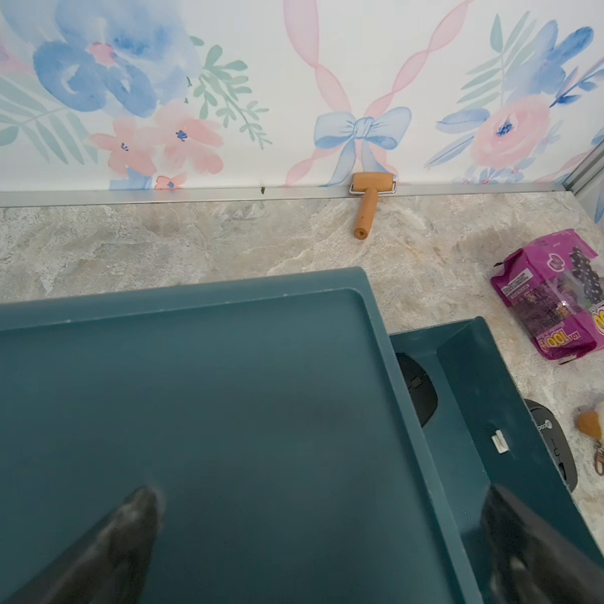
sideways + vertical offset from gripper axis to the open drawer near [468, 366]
Right 13.1 centimetres, down 9.5 centimetres.
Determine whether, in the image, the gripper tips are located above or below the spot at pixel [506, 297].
Below.
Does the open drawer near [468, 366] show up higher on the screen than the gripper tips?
Yes.
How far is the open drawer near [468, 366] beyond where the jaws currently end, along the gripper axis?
18.7 centimetres.
